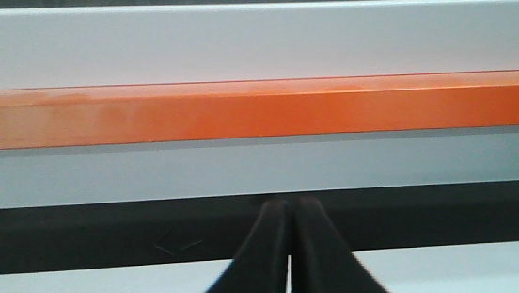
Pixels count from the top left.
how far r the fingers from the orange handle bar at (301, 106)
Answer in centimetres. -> 9.7 cm
